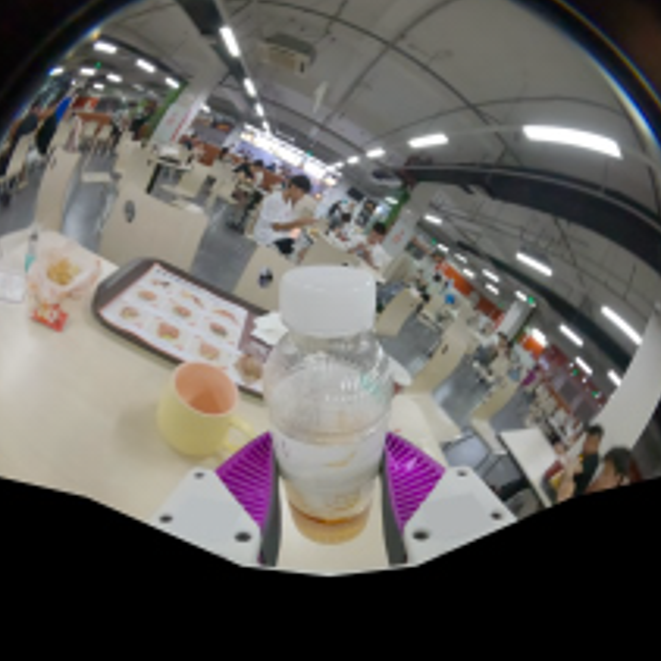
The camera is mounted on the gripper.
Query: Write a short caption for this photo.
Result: Gripper holding a bottle in a busy cafeteria
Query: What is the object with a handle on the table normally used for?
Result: It is a mug, normally used for holding drinks.
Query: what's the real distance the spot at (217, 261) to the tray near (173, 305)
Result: About 2.49m.
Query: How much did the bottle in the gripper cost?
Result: The photo can't show that.
